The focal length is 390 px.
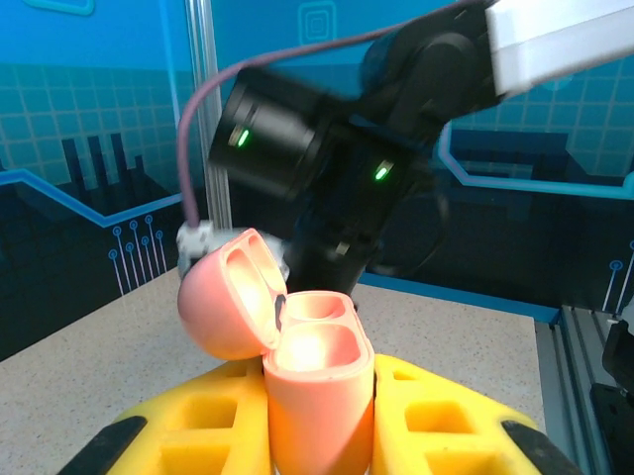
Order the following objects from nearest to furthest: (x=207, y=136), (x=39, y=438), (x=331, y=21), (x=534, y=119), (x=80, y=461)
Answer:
(x=80, y=461) → (x=39, y=438) → (x=534, y=119) → (x=331, y=21) → (x=207, y=136)

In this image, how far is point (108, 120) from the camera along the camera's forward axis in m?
0.66

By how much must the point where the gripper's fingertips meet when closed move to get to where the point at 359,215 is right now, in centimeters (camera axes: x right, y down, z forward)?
(2.5, -4.8, 14.7)

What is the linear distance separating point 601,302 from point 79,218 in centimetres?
88.9

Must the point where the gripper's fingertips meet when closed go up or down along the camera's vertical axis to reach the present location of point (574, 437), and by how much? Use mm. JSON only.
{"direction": "down", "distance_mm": 196}

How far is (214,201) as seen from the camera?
0.91 metres

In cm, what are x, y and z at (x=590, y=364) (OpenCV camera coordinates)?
(38.3, 17.9, 53.3)

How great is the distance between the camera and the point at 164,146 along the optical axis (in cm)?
77.1

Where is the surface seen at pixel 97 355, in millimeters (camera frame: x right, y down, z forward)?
(-323, 175, 563)

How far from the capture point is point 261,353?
0.07 meters

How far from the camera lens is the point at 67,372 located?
1.730 feet

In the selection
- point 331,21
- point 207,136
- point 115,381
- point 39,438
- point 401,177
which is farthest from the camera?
point 207,136

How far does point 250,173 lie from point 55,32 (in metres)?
0.55

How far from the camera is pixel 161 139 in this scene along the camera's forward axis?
76.0cm

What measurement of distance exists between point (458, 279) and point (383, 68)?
0.61 m

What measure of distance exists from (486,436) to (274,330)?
42 mm

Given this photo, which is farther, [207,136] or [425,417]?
[207,136]

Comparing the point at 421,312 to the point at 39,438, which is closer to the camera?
the point at 39,438

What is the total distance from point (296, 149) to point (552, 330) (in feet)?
2.03

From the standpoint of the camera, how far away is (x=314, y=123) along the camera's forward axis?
0.22 metres

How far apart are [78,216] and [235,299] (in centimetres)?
67.8

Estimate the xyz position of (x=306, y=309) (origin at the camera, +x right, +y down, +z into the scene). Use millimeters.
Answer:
(-3, 18, 94)

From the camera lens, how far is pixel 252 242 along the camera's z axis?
0.10 meters

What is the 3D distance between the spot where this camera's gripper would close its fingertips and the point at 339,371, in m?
0.03

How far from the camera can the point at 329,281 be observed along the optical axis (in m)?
0.26

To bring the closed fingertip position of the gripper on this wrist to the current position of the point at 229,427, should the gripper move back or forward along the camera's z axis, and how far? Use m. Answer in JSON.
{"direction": "back", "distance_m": 0.025}

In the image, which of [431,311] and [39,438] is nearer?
[39,438]
